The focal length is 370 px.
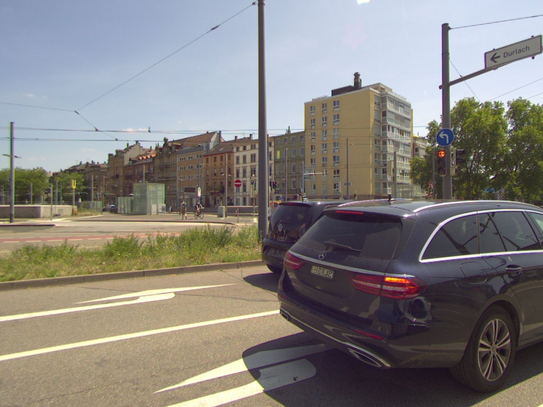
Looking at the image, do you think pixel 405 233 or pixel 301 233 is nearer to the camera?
pixel 405 233

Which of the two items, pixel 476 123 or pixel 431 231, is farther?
pixel 476 123

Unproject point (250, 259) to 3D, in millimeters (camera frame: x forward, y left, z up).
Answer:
(8114, 464, -1173)

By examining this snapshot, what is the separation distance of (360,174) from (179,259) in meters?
65.9

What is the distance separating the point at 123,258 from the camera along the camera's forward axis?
326 inches

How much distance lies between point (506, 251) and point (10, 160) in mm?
32378

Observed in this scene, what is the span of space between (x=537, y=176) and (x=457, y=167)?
1246 centimetres

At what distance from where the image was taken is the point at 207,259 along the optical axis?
8143 millimetres

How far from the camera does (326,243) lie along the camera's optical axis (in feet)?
10.2

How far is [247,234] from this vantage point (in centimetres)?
1172

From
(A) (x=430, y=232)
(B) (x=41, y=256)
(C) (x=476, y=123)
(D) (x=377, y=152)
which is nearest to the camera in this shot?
(A) (x=430, y=232)

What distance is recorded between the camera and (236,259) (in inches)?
314

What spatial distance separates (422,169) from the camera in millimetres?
65900

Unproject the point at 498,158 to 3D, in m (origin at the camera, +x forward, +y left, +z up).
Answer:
(62.24, -38.80, 7.31)

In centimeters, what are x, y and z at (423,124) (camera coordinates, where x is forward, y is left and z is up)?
(7134, -2971, 1473)

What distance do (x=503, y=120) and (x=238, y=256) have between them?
71.7 m

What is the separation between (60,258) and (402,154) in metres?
77.7

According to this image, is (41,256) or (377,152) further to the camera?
(377,152)

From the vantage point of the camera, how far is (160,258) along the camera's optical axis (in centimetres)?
820

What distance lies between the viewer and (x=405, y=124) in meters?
79.1

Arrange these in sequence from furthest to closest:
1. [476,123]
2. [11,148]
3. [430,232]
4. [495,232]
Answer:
[476,123] → [11,148] → [495,232] → [430,232]

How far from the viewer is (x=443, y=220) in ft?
9.74

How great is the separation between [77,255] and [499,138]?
69634 mm
